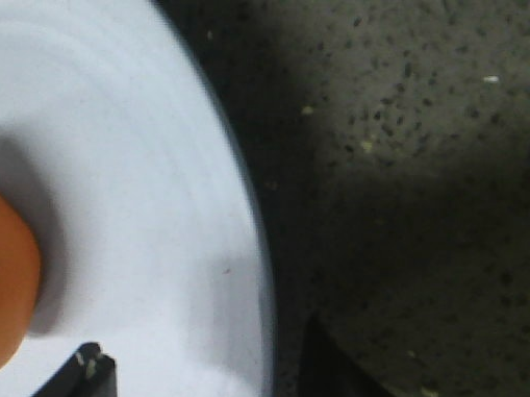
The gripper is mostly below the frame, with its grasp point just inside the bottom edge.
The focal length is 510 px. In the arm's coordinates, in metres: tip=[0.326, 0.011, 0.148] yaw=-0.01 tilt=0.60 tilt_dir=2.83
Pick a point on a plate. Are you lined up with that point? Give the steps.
Plate: pixel (77, 103)
Spot straight below the gripper: (250, 346)
Offset right in the picture ≈ -0.064 m
Offset up in the picture ≈ 0.065 m
Picture right, in the arm's axes = (cos(yaw), sin(yaw)) = (cos(-0.01), sin(-0.01)) = (1.000, -0.010)
Picture up, in the arm's axes = (-sin(yaw), cos(yaw)) = (0.010, 1.000)
Move = offset right * picture right + offset up * picture up = -0.064 * (1.000, -0.010) + 0.065 * (0.010, 1.000) = (-0.063, 0.066) m
Goal = tip + move = (0.326, 0.011) + (-0.063, 0.066) = (0.263, 0.077) m
Length of the move = sqrt((-0.063)^2 + 0.066^2) = 0.091 m
Lined up (within 0.02 m)? 0.091 >= 0.02, so no
